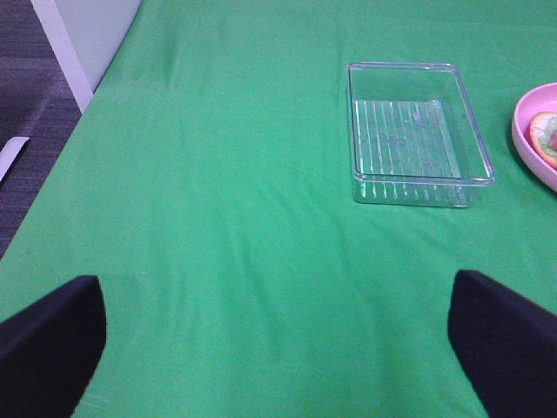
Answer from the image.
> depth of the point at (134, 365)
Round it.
35 cm
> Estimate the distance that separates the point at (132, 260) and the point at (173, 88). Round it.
27 cm
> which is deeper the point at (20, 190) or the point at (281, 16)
The point at (20, 190)
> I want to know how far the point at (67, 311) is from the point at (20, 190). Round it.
156 cm
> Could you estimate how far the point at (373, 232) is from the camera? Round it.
43 cm
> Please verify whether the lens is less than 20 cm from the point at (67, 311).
Yes
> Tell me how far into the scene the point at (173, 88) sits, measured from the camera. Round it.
58 cm
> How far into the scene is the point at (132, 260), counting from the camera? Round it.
41 cm
